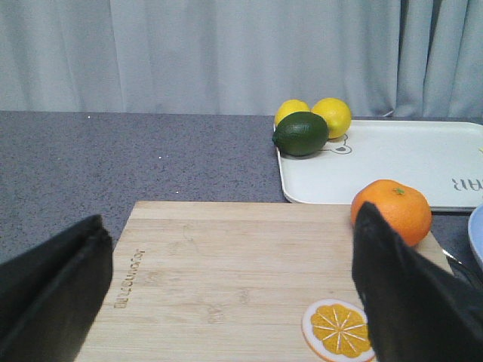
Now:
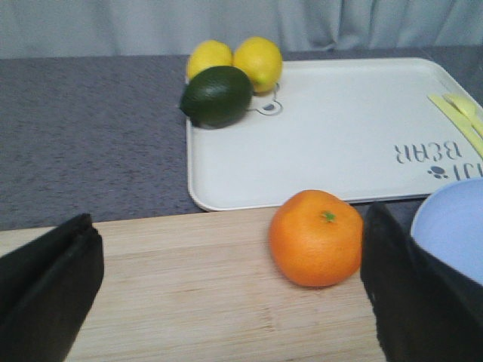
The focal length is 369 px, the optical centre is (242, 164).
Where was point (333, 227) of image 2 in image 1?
[403, 197]
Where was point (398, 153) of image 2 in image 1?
[456, 183]
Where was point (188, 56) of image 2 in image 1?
[272, 116]
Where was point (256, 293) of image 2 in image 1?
[342, 251]
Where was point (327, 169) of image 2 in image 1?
hidden
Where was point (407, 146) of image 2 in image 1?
[463, 180]
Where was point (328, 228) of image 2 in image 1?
[399, 197]
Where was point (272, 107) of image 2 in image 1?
[344, 149]
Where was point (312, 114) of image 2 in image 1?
[377, 154]
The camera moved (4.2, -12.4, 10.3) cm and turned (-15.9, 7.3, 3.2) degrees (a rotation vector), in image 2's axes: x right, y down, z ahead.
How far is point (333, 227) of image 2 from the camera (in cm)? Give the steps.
Same point in image 1: (403, 197)
Lens distortion: small
With the camera's turn undone = (403, 197) rotated by (15.9, -7.3, -3.2) degrees = (350, 87)
Parallax in y = 87 - 227 = -140 px
Pixels from centre = 87 - 164 = -77 px
Depth = (focal length * move down - pixels from centre * move ahead) / parallax = (369 * (-12.4) - (-77) * 10.3) / (-140) = (-4575.6 - (-793.1)) / (-140) = -3782.5 / (-140) = 27.0 cm
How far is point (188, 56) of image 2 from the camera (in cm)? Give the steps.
Same point in image 1: (272, 116)
Lens distortion: small
With the camera's turn undone = (272, 116) rotated by (15.9, -7.3, -3.2) degrees = (219, 5)
Parallax in y = 5 - 56 = -51 px
Pixels from centre = 5 - 164 = -159 px
Depth = (focal length * move down - pixels from centre * move ahead) / parallax = (369 * (-12.4) - (-159) * 10.3) / (-51) = (-4575.6 - (-1637.7)) / (-51) = -2937.9 / (-51) = 57.6 cm
